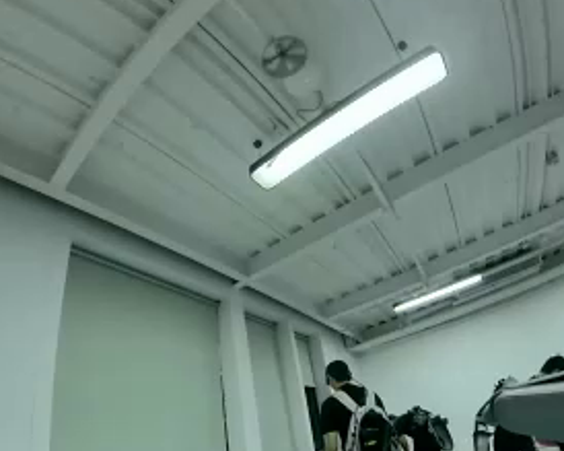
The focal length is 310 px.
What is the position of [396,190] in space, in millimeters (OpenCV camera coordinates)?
(872, -287, 2450)

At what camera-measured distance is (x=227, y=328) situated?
8.602ft

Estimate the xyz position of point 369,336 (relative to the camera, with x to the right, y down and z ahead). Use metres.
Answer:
(1.427, 1.685, 4.676)

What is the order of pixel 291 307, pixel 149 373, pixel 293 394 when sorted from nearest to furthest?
pixel 149 373
pixel 293 394
pixel 291 307

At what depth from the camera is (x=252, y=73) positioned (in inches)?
65.08

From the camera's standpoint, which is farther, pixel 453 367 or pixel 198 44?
pixel 453 367

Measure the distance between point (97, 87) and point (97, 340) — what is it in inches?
56.84

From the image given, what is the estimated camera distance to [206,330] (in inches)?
98.72

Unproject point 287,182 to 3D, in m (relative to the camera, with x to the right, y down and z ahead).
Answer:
(0.038, -0.312, 2.316)

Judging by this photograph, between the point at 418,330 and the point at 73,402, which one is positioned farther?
the point at 418,330

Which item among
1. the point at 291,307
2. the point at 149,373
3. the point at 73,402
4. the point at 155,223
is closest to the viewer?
the point at 73,402

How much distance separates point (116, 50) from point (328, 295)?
3.389 metres

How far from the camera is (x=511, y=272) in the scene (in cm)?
396.3

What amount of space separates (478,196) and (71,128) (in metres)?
3.318

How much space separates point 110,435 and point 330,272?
2724mm

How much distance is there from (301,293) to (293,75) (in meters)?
2.741

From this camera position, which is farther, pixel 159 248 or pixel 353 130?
pixel 159 248

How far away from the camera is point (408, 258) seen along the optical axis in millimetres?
3581

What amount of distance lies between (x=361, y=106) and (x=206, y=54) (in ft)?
2.562

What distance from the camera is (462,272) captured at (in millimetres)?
4003

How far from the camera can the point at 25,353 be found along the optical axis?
3.580ft

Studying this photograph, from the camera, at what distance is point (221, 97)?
1.711m

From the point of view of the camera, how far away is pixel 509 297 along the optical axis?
13.535 feet
